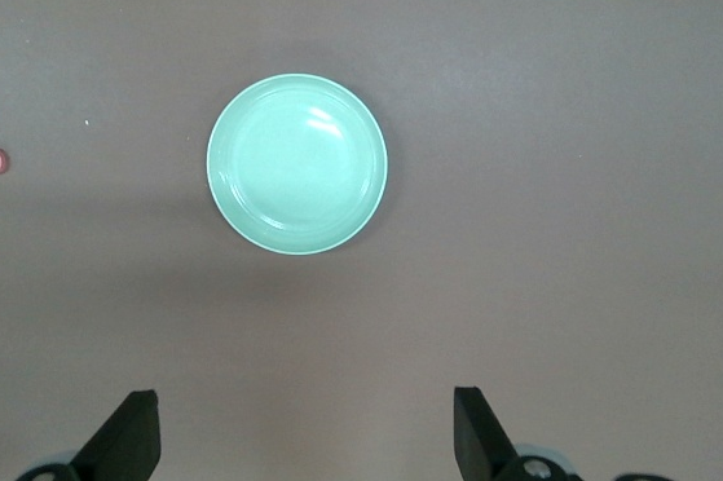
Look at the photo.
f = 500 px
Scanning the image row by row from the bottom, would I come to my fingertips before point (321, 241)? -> Yes.
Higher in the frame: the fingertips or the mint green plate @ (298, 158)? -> In the frame, the mint green plate @ (298, 158) appears higher than the fingertips.
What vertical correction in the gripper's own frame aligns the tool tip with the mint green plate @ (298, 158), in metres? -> For the arm to point straight at the mint green plate @ (298, 158), its up/down shift in gripper coordinates is 0.077 metres up.
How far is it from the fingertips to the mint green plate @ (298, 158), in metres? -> The mint green plate @ (298, 158) is 0.423 metres away.
